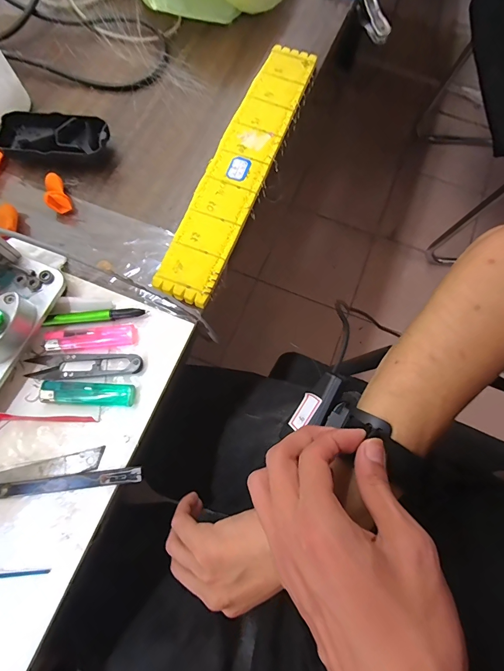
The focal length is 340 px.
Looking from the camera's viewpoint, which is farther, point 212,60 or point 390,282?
point 390,282

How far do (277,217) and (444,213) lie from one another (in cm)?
53.9

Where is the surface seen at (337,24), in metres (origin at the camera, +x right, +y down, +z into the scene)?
(0.115, -0.418, 0.460)

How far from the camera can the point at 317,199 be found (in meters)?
1.112

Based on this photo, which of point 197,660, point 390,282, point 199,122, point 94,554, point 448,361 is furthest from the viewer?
point 390,282

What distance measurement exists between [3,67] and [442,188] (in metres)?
1.204

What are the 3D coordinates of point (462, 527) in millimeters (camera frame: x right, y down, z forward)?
(178, 162, 289)

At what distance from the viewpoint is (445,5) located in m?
1.063

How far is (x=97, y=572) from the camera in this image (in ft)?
1.114

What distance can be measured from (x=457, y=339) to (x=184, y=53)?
1.508 ft

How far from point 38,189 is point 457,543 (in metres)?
0.523

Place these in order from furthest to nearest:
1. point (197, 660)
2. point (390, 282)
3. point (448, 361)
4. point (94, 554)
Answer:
1. point (390, 282)
2. point (94, 554)
3. point (197, 660)
4. point (448, 361)

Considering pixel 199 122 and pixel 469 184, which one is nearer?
pixel 199 122

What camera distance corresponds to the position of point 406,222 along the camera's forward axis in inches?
43.50

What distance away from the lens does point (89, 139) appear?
1.167 ft

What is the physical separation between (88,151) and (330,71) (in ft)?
3.788

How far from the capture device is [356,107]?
3.872 feet

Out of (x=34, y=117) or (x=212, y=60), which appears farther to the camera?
(x=212, y=60)

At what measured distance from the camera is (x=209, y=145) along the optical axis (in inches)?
15.15

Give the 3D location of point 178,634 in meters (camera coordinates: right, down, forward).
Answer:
(-0.066, 0.266, 0.305)

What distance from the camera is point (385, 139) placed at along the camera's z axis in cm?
116.9

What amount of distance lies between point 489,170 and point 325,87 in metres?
0.607

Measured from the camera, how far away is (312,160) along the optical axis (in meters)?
1.122
